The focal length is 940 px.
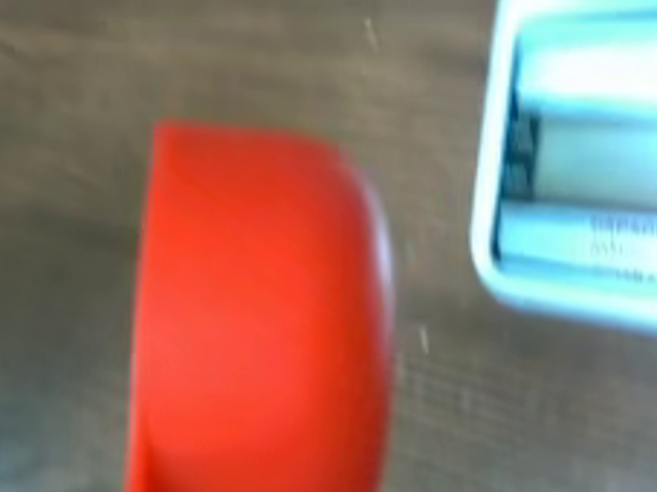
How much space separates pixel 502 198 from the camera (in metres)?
0.233

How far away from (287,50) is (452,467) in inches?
5.14

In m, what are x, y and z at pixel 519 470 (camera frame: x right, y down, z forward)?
(0.046, 0.056, 0.242)

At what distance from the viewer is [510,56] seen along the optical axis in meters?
0.232

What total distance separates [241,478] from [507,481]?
0.547ft

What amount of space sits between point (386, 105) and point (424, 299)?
0.055 m

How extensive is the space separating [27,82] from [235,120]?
0.349 feet

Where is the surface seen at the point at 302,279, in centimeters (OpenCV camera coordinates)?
(-0.3, 0.3, 9.1)

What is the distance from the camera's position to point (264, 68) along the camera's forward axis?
0.966 ft

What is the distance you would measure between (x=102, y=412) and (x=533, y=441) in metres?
0.150

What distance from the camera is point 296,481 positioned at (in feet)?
0.294

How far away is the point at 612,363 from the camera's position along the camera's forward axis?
0.765 ft

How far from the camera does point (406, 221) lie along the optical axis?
264 mm

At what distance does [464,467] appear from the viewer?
249mm

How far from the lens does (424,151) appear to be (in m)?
0.264

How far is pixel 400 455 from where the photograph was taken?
0.259 meters

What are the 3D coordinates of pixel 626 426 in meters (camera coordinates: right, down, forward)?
(0.067, 0.042, 0.230)
